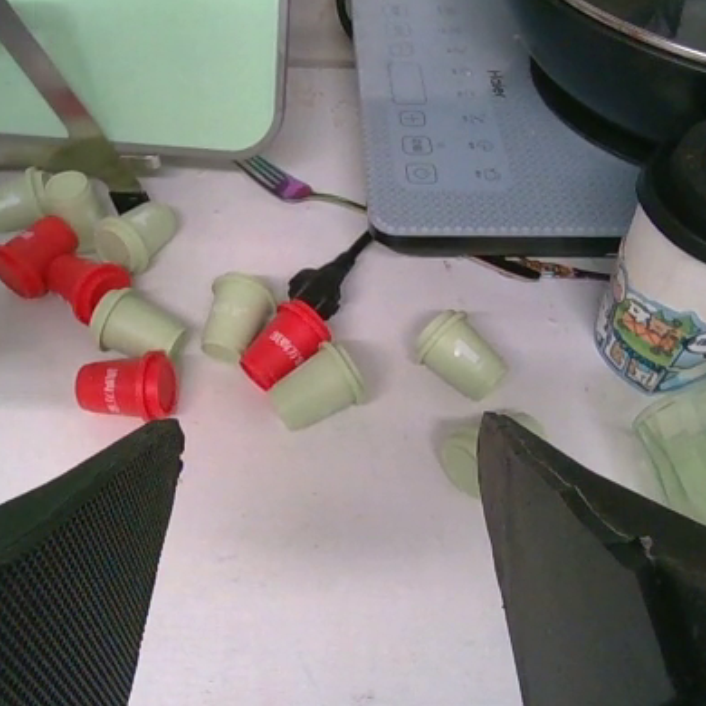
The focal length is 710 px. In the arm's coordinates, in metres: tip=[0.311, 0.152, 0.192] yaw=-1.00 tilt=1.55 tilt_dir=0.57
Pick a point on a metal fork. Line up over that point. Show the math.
Metal fork: pixel (290, 189)
Spot straight below the gripper: (321, 673)
Error right in the picture ≈ -0.020 m
Error up in the picture ≈ 0.286 m
Picture right, in the arm's axes = (cos(yaw), sin(yaw)) = (cos(-1.00), sin(-1.00)) = (0.540, -0.841)
Picture up, in the arm's axes = (-sin(yaw), cos(yaw)) = (0.841, 0.540)
Move = error right × picture right + error up × picture up = -0.020 × (0.540, -0.841) + 0.286 × (0.841, 0.540) = (0.230, 0.171) m
Target = tip + move = (0.311, 0.152) + (0.230, 0.171) = (0.541, 0.323) m
Distance to move = √(0.230² + 0.171²) = 0.287 m
Lined up before moving (within 0.02 m)? 0.287 ≥ 0.02, so no
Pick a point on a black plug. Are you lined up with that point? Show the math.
Black plug: pixel (314, 285)
Spot straight below the gripper: (321, 673)
Error right in the picture ≈ -0.004 m
Error up in the picture ≈ 0.192 m
Picture right, in the arm's axes = (cos(yaw), sin(yaw)) = (cos(-1.00), sin(-1.00)) = (0.540, -0.841)
Picture up, in the arm's axes = (-sin(yaw), cos(yaw)) = (0.841, 0.540)
Move = error right × picture right + error up × picture up = -0.004 × (0.540, -0.841) + 0.192 × (0.841, 0.540) = (0.159, 0.107) m
Target = tip + move = (0.311, 0.152) + (0.159, 0.107) = (0.470, 0.259) m
Distance to move = √(0.159² + 0.107²) = 0.192 m
Lined up (within 0.02 m)? 0.192 ≥ 0.02, so no
